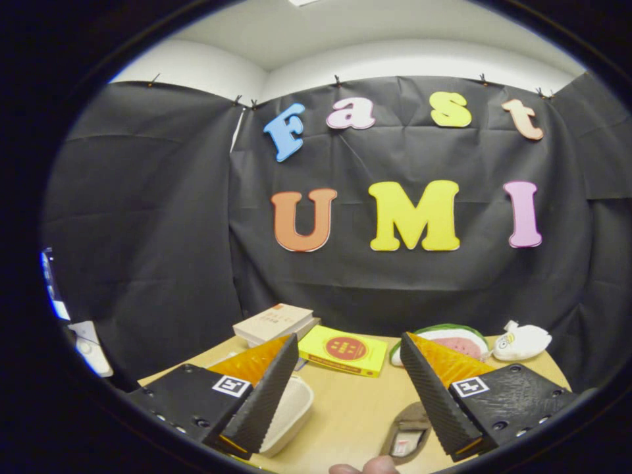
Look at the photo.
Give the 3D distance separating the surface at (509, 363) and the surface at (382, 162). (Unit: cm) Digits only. 98.5
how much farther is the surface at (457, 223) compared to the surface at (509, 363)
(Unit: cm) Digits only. 36.6
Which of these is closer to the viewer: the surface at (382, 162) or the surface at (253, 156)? surface at (382, 162)
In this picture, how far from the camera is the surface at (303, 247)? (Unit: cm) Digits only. 95.4
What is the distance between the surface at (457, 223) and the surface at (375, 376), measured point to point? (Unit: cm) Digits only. 67.7
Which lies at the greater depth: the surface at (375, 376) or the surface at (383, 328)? surface at (383, 328)
